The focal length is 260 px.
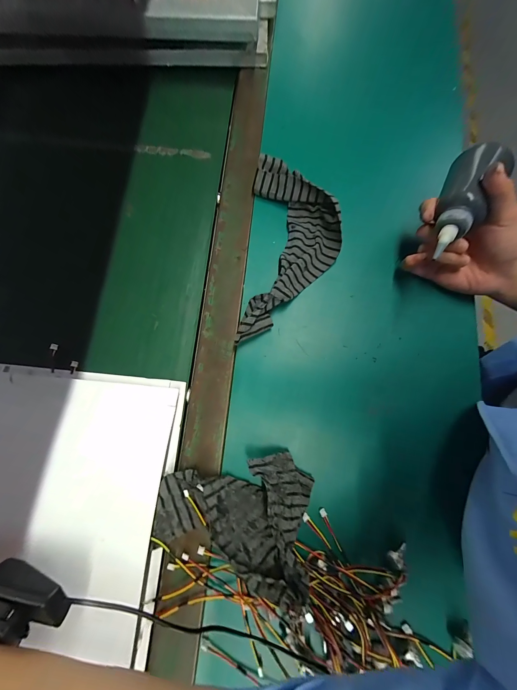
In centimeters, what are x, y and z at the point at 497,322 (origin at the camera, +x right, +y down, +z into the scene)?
(35.9, -3.3, 39.0)

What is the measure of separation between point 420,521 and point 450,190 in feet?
1.329

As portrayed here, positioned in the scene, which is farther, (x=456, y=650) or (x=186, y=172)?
(x=186, y=172)

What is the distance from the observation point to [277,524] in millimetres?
247

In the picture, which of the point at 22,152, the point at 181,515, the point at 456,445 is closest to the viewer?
the point at 181,515

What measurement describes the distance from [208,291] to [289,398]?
33.5 cm

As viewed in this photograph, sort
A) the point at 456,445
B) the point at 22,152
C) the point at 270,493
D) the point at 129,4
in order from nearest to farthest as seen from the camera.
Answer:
the point at 270,493 → the point at 456,445 → the point at 129,4 → the point at 22,152

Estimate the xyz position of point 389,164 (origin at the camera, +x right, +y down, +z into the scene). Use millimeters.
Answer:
(202, -279, 401)

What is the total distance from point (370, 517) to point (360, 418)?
252 mm

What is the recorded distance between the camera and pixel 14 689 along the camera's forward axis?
0.486 feet

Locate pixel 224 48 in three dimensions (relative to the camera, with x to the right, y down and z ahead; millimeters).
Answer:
(-52, -449, 394)

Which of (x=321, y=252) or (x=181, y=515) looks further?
(x=321, y=252)

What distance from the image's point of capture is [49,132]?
15.99 inches

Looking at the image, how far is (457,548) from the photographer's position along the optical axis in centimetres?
28.1

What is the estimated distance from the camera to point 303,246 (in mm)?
349

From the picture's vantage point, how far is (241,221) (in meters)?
0.377

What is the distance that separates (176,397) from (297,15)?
0.789 m

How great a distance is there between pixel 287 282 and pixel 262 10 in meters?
0.464

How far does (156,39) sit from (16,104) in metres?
0.253

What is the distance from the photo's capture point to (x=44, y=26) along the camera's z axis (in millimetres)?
385

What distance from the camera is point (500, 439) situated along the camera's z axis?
0.206 meters

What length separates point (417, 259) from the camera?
303 mm
